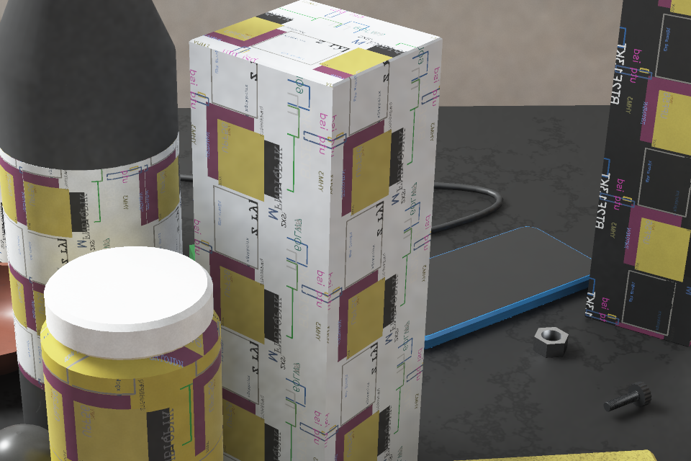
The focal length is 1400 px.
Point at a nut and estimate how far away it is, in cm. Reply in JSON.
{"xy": [551, 342], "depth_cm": 72.2}
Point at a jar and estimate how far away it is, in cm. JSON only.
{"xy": [132, 359], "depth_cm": 50.2}
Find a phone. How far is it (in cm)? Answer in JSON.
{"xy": [499, 282], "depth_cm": 77.7}
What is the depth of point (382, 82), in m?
0.524
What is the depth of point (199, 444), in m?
0.530
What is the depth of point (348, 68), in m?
0.515
